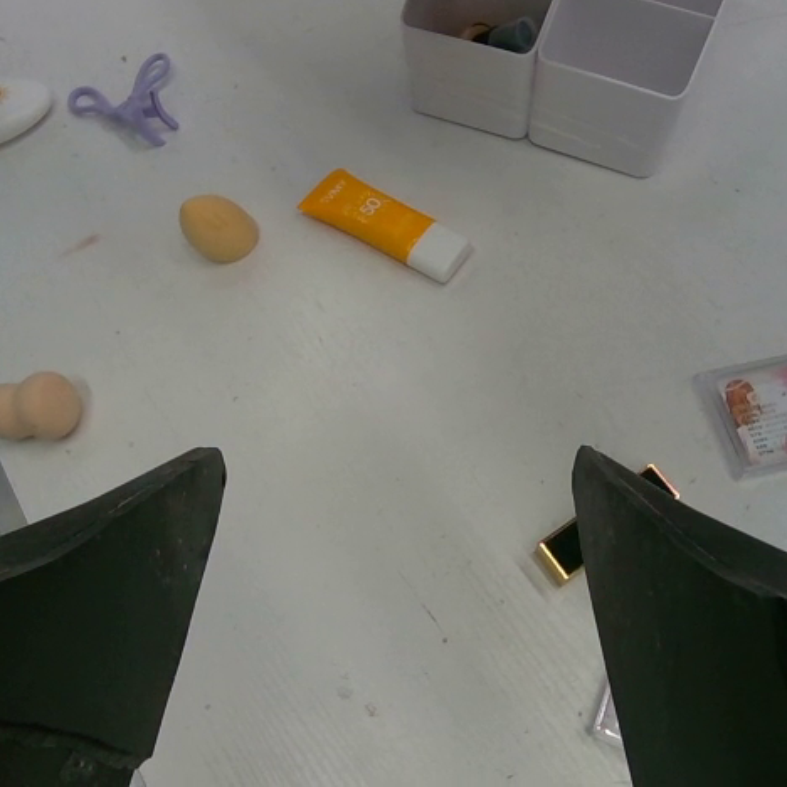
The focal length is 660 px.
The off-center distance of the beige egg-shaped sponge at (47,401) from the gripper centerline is 21 centimeters left.
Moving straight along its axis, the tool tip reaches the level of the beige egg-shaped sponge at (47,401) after 14 centimeters.
